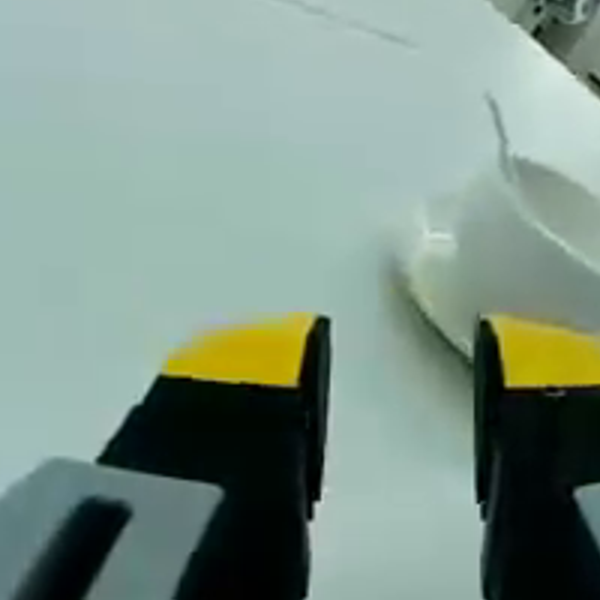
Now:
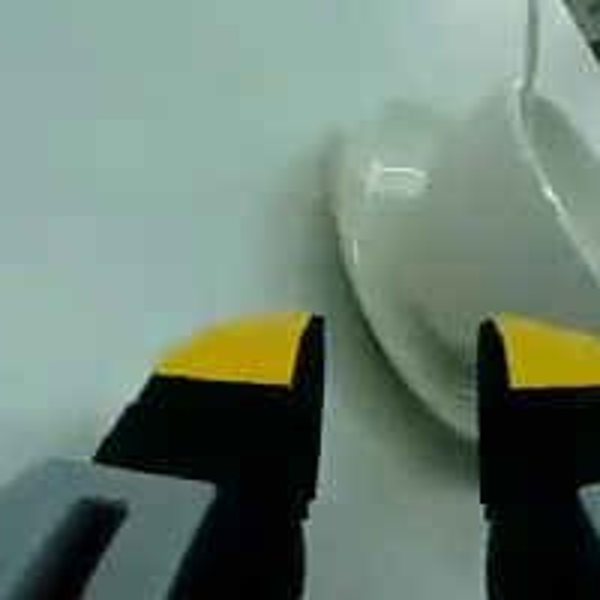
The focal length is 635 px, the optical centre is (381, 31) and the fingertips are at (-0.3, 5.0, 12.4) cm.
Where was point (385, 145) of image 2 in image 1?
[429, 225]
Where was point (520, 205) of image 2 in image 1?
[526, 240]
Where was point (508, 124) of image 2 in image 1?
[494, 180]
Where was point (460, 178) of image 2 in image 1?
[478, 231]
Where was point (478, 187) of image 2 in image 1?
[494, 235]
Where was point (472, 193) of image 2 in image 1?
[491, 241]
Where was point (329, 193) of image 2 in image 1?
[408, 268]
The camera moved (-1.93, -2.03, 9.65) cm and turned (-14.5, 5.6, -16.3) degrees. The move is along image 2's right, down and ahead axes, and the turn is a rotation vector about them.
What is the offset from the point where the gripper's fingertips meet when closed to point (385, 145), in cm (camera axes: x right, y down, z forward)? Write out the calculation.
In image 1: (429, 225)
Lens distortion: too large to triangulate
Estimated depth ≈ 25.4 cm
Right of the camera = (x - centre x) · depth / focal length = (385 - 381) · 25.4 / 635 = 0.2 cm
Down from the camera = (y - centre y) · depth / focal length = (145 - 31) · 25.4 / 635 = 4.6 cm
From the fingertips = (right, down, depth) - fingertips = (0.2, 4.6, 25.4) - (-0.3, 5.0, 12.4) = (0.5, -0.4, 13.0) cm
Between the fingers? no
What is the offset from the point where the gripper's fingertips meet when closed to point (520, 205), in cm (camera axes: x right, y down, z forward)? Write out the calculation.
In image 1: (526, 240)
Lens distortion: too large to triangulate
Estimated depth ≈ 16.1 cm
Right of the camera ≈ 3.7 cm
Down from the camera ≈ 4.6 cm
From the fingertips = (right, down, depth) - fingertips = (3.7, 4.6, 16.1) - (-0.3, 5.0, 12.4) = (4.0, -0.4, 3.7) cm
Between the fingers? no
